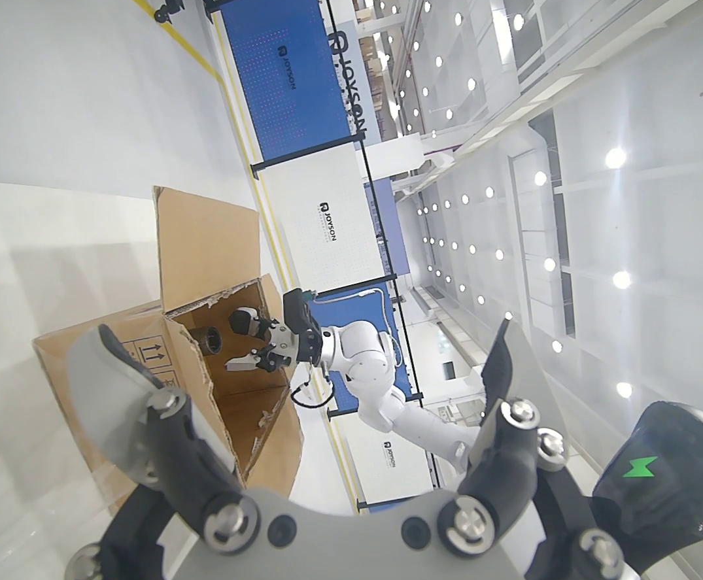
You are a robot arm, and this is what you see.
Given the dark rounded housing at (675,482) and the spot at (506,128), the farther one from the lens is the spot at (506,128).
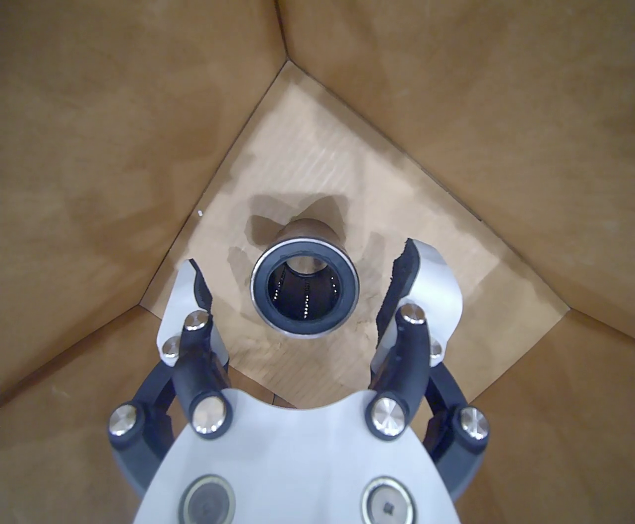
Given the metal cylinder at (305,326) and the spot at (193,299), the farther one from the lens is the metal cylinder at (305,326).
